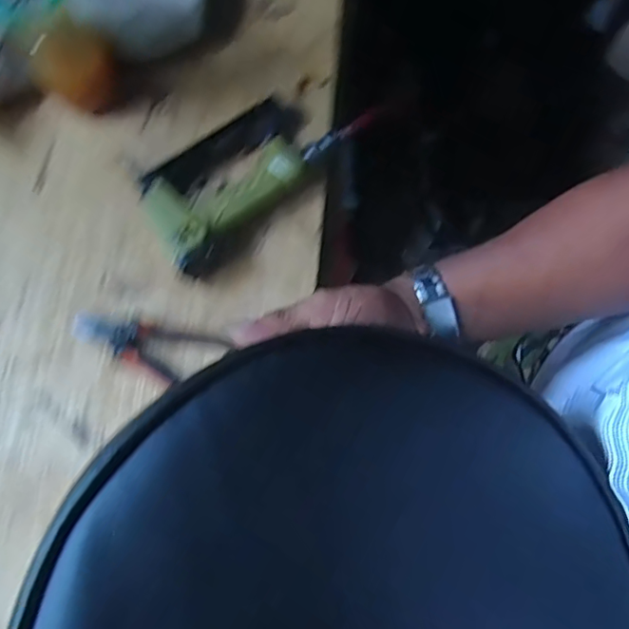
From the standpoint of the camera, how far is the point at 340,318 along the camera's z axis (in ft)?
1.096

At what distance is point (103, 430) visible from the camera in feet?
1.694

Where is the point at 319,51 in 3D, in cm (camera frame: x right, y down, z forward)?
(0.6, -30.4, 61.9)

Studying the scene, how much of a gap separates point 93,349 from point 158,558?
36.4cm

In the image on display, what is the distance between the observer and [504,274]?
0.353 metres

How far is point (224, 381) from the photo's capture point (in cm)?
24.4

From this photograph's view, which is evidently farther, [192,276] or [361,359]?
[192,276]

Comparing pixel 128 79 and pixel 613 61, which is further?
pixel 613 61

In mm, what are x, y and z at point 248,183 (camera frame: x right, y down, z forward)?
(-67, -133, 546)

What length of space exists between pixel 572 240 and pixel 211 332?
1.103 ft

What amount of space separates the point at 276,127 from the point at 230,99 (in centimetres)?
8.0

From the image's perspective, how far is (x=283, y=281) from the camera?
0.559m

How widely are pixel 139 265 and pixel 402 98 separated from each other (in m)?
0.975

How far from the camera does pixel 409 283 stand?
36.8 cm

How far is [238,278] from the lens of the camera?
56.0 centimetres

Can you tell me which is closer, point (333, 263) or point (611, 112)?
point (333, 263)

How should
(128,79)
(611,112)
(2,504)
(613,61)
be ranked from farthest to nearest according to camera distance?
(611,112) → (613,61) → (128,79) → (2,504)

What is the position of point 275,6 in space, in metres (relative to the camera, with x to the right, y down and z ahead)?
(-0.047, -0.369, 0.641)

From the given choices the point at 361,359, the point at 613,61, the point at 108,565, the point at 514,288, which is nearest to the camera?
the point at 108,565

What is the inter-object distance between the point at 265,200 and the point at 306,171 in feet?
0.181

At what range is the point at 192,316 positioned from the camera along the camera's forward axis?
1.787 feet

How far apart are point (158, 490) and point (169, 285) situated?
36.5 cm

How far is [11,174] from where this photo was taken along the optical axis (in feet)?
1.939
